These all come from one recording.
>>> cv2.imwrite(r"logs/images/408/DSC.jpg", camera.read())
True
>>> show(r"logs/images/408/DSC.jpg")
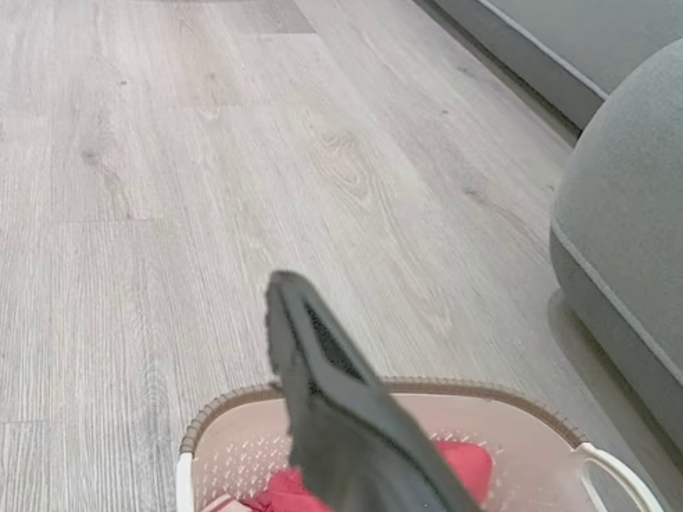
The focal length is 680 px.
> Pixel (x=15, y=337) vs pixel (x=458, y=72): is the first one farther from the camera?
No
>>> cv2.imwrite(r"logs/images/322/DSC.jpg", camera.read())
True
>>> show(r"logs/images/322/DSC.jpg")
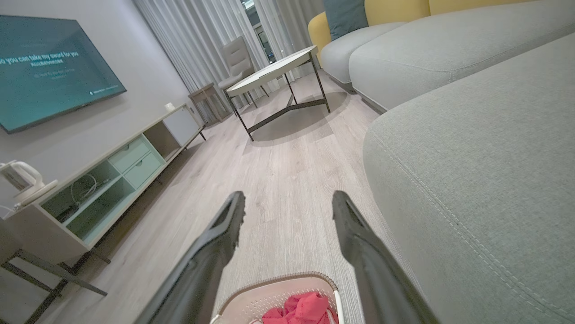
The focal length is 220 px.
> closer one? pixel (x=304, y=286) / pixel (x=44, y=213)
Pixel (x=304, y=286)
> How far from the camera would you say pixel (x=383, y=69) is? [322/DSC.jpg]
992 mm
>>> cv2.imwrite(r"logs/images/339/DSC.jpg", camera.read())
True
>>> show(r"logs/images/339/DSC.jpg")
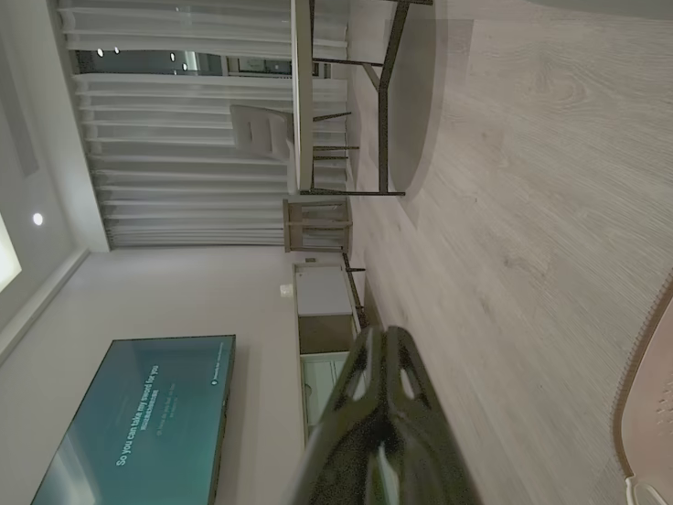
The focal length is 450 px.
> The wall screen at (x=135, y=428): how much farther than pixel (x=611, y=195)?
1840 mm
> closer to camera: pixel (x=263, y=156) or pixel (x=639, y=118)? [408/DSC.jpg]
Pixel (x=639, y=118)
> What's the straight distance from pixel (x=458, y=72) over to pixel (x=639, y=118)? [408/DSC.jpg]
702 mm
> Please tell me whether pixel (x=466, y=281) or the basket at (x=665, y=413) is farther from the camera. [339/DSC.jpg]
Pixel (x=466, y=281)
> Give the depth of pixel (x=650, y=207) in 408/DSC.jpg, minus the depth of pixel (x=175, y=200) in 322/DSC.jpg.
-968 mm
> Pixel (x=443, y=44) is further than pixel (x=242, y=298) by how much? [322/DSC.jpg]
208 mm
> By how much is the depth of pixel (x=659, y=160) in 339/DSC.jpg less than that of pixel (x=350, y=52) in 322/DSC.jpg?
1066 mm
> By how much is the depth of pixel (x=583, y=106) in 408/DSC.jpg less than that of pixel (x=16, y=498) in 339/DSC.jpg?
1144 mm
